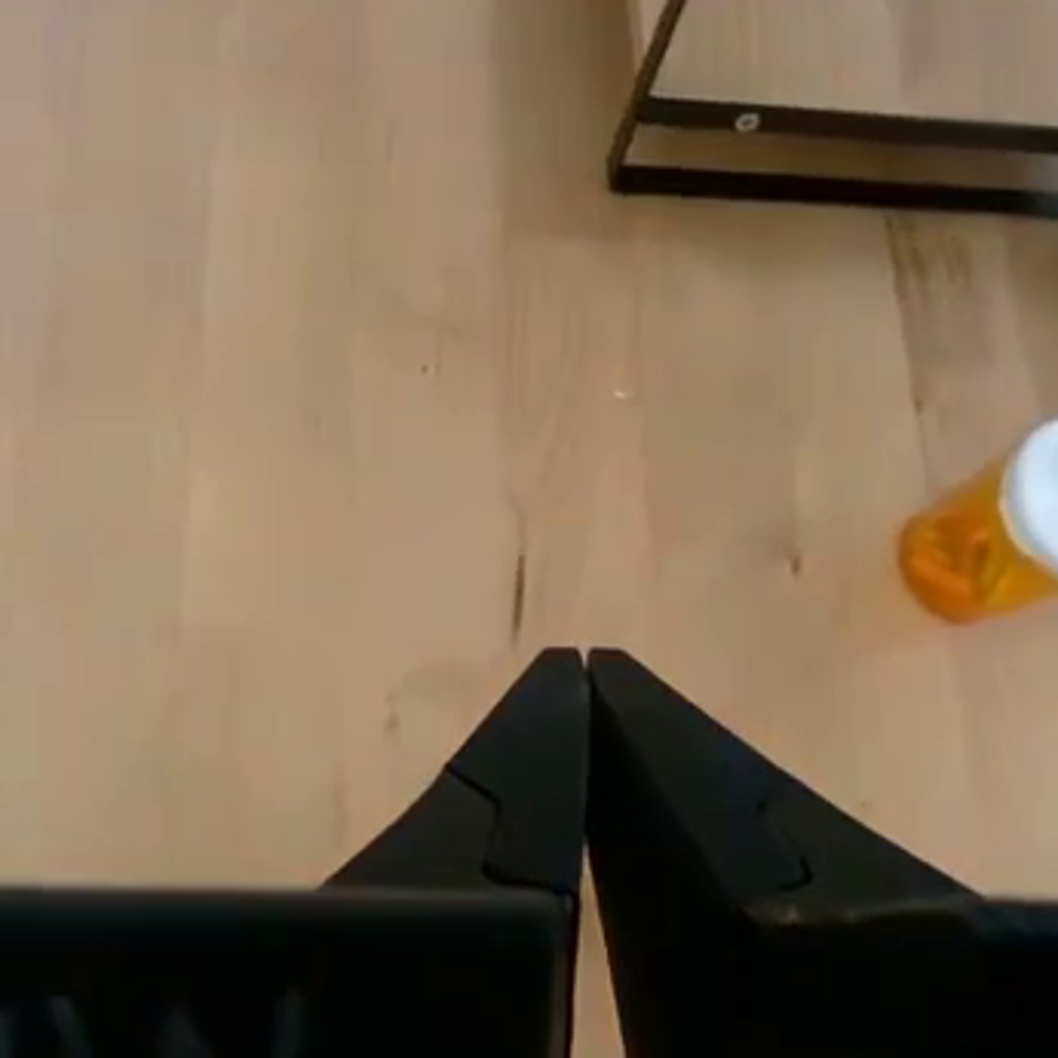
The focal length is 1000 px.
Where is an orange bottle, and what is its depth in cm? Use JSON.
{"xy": [1053, 522], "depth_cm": 25.4}
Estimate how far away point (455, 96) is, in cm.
34.8
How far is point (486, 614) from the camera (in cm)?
29.5
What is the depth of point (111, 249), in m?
0.313
